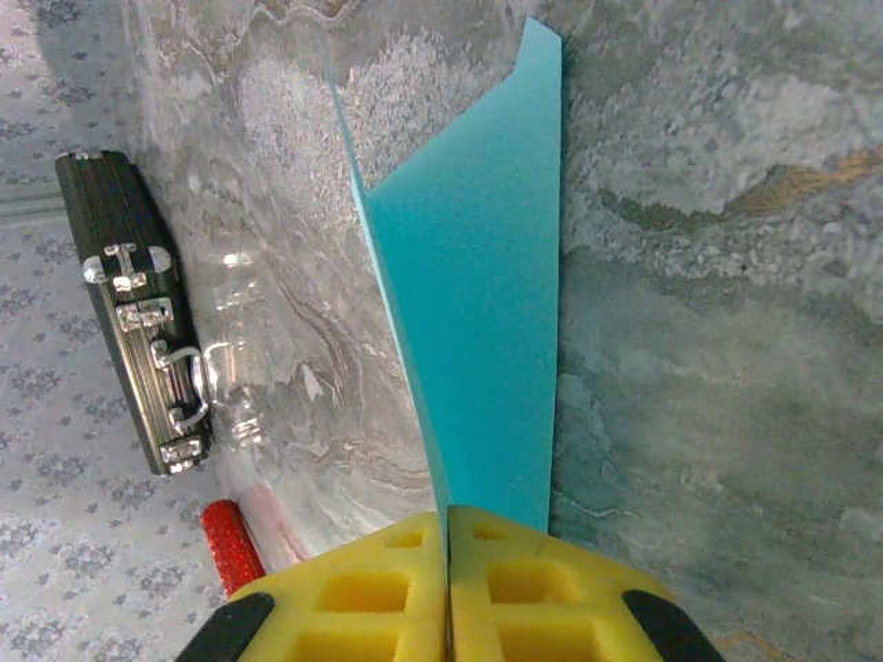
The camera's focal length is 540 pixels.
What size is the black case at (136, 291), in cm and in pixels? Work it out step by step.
Real span ≈ 34.1 cm
Opposite edges: (100, 151), (182, 469)
Apparent span = sqrt((182 - 100)^2 + (469 - 151)^2) = 328 px
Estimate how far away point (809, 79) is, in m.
0.061
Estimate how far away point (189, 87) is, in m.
0.288
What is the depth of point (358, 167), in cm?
15.2
